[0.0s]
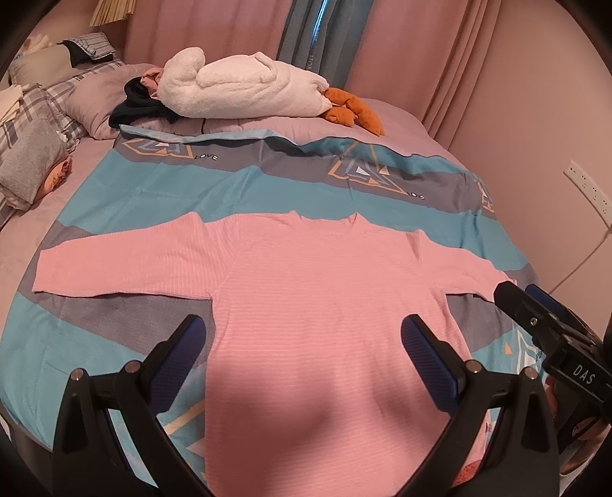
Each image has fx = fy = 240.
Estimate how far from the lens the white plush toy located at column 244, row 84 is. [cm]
Approximately 47.8 cm
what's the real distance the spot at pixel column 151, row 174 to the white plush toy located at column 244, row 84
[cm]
Approximately 32.3 cm
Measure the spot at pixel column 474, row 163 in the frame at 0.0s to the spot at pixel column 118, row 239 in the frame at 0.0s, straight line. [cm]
Approximately 180.0 cm
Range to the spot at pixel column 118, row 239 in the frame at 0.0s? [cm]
Approximately 28.9 cm
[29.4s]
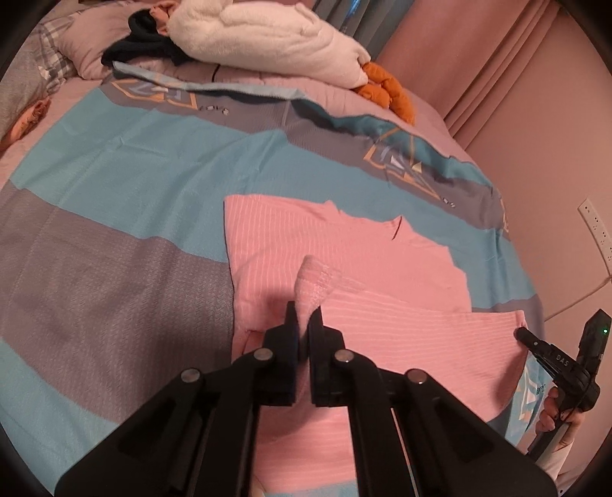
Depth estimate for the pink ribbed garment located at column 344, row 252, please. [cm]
Approximately 27.2 cm
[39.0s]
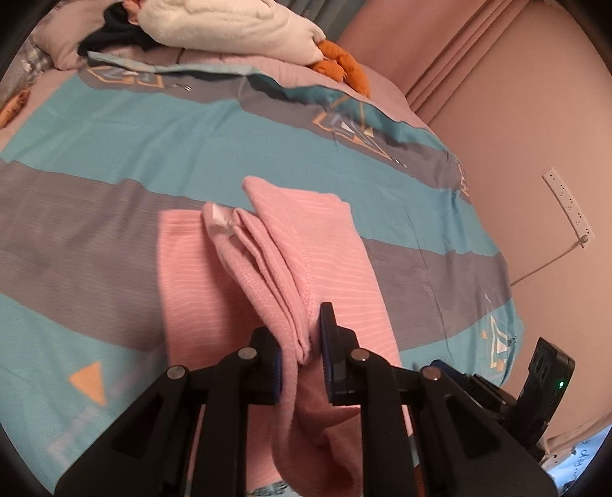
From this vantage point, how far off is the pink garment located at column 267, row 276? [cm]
Approximately 11.7 cm
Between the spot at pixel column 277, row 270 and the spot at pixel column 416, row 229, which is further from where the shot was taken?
The spot at pixel column 416, row 229
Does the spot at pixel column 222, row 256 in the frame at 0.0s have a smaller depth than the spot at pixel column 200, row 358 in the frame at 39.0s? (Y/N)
N
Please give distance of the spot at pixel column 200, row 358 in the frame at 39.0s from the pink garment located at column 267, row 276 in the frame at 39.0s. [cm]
Approximately 9.5 cm
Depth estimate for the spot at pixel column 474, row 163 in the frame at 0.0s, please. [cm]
Approximately 121.1 cm
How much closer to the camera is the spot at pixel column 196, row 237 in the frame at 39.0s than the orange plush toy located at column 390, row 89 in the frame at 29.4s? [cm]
39.4 cm
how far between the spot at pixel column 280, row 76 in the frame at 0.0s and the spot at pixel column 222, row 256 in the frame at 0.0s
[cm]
Approximately 53.6 cm
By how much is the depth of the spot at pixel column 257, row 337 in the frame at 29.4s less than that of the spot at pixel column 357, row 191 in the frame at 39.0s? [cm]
22.1 cm
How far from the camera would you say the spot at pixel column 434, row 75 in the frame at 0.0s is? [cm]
Approximately 100.1 cm
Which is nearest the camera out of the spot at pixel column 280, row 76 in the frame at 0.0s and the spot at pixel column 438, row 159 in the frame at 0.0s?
The spot at pixel column 280, row 76 in the frame at 0.0s
